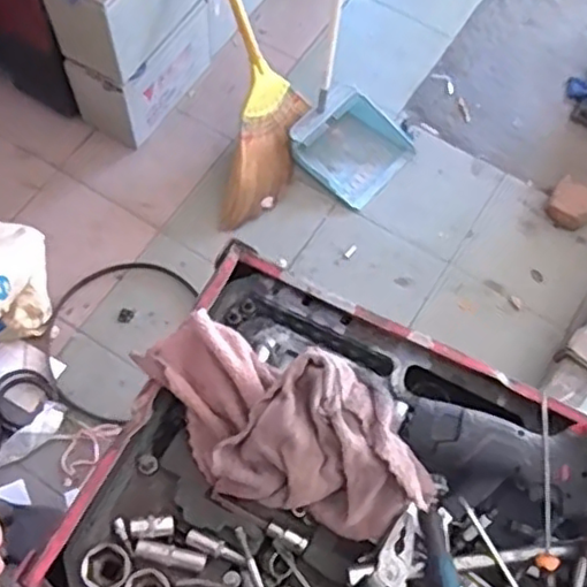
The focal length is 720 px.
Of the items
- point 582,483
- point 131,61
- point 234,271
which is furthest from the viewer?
point 131,61

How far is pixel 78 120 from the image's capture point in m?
1.743

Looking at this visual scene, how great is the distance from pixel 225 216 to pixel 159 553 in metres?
1.099

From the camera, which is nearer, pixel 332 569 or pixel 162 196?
pixel 332 569

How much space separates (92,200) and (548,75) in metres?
1.196

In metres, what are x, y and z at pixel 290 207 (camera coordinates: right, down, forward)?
(-0.008, -0.198, 1.689)

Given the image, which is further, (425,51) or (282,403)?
(425,51)

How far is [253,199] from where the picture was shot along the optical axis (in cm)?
166.4

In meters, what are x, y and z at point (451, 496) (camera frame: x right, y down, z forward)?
(0.145, 0.186, 0.646)

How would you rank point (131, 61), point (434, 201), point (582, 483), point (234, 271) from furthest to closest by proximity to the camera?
point (434, 201) > point (131, 61) > point (234, 271) > point (582, 483)

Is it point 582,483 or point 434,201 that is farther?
point 434,201

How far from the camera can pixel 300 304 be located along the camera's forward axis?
2.410 ft

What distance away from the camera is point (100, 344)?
1554 mm

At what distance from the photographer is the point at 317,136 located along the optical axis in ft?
5.699

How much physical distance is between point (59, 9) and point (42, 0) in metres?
0.040

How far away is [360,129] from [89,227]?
0.691 m

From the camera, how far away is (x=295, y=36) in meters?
1.908

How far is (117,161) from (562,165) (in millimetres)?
1084

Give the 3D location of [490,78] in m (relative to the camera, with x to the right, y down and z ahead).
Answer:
(0.504, -0.547, 1.902)

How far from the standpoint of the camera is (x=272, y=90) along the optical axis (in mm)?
1681

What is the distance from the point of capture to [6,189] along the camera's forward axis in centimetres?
167.3

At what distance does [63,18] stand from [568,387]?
4.060ft

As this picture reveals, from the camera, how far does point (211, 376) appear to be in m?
0.651
